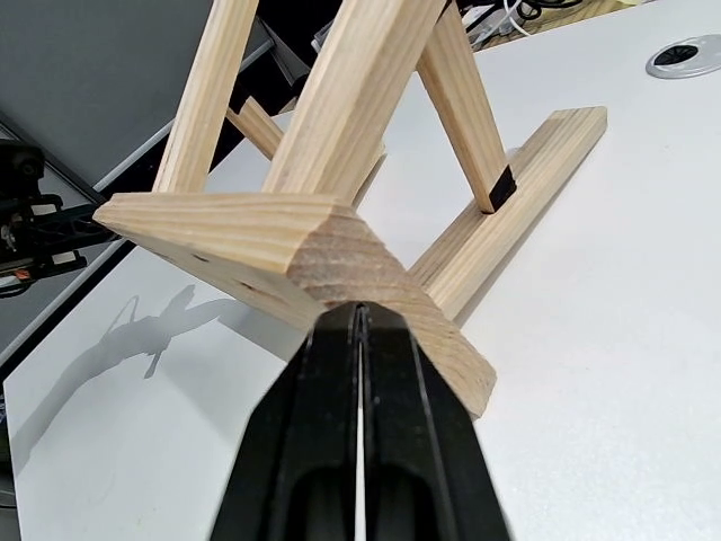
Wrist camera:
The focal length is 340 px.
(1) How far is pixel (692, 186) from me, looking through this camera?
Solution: Roughly 18.7 cm from the viewpoint.
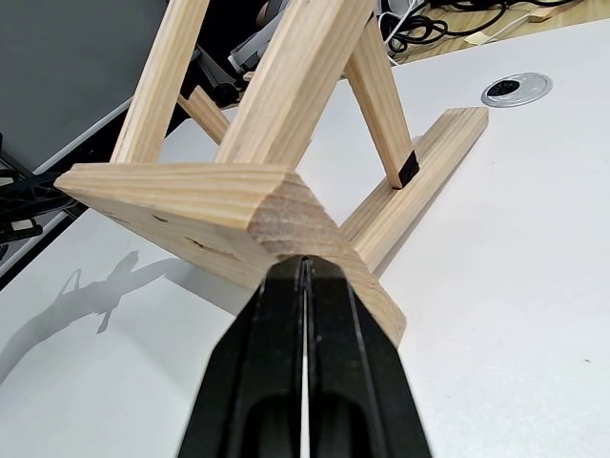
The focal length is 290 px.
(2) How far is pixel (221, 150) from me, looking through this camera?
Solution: Roughly 13.3 cm from the viewpoint.
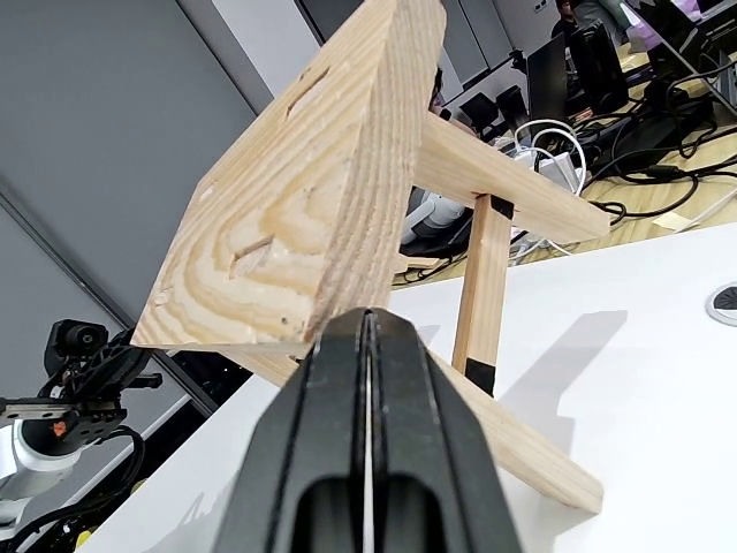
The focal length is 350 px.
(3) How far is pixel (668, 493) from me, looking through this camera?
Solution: Roughly 19.2 cm from the viewpoint.
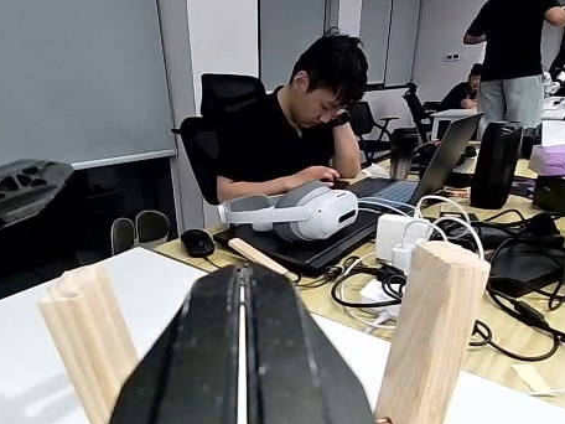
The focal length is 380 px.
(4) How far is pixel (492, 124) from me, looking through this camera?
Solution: Roughly 104.5 cm from the viewpoint.
